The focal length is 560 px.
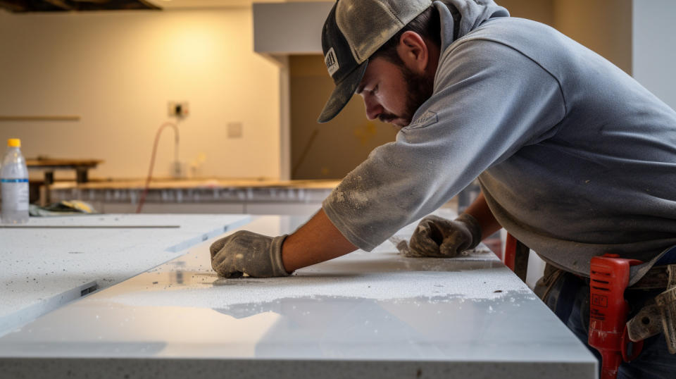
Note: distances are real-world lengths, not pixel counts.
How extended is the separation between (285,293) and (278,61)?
2.88 metres

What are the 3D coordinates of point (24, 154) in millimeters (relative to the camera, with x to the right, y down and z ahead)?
(-2773, -309, 4992)

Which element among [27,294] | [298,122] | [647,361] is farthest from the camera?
[298,122]

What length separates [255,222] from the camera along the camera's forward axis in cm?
191

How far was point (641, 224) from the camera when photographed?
3.19 ft

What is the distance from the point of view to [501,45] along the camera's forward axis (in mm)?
857

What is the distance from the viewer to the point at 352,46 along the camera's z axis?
1030 mm

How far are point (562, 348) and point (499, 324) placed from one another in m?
0.10

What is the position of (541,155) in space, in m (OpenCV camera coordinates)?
(0.36, -0.06, 0.99)

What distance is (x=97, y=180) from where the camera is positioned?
4641 mm

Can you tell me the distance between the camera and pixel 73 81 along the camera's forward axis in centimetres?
492

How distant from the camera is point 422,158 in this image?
0.80 metres

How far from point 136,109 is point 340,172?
1942mm

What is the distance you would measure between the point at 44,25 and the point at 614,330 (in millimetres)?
5259

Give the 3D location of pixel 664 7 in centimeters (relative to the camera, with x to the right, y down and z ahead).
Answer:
(132, -74, 228)

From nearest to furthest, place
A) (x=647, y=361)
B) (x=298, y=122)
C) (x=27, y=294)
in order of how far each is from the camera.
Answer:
1. (x=27, y=294)
2. (x=647, y=361)
3. (x=298, y=122)

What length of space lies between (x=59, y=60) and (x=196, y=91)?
1260 millimetres

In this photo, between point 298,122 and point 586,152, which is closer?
point 586,152

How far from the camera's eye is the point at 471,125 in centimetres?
80

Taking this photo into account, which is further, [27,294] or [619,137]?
[619,137]

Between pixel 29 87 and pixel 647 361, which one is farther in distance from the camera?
pixel 29 87

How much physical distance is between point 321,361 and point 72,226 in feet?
4.84

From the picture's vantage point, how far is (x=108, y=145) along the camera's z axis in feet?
16.1
